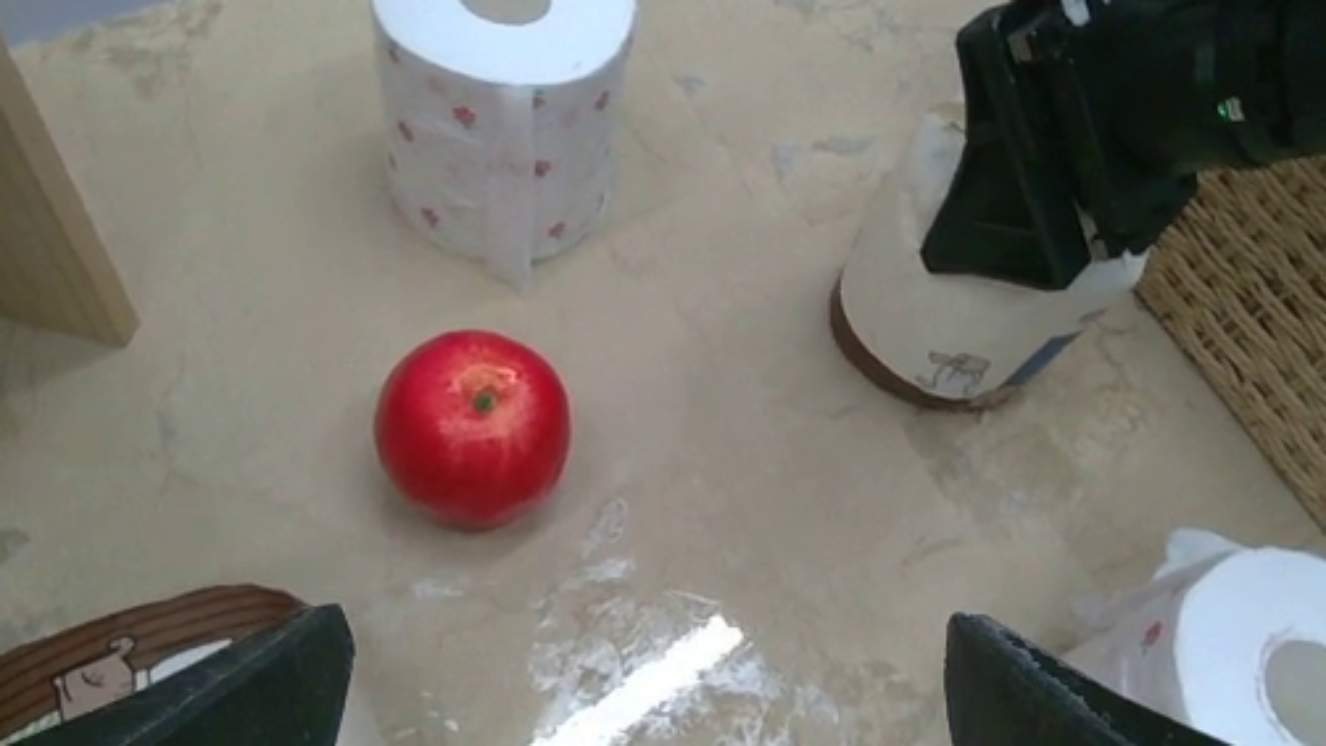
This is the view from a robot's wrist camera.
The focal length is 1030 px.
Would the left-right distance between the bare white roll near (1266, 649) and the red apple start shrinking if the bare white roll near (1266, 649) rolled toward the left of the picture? yes
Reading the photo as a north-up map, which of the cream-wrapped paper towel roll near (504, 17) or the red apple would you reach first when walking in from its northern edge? the cream-wrapped paper towel roll
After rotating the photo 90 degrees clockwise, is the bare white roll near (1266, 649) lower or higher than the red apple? lower
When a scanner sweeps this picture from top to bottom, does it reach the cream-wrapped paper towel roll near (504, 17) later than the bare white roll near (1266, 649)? no
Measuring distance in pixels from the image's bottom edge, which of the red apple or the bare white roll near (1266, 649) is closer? the bare white roll
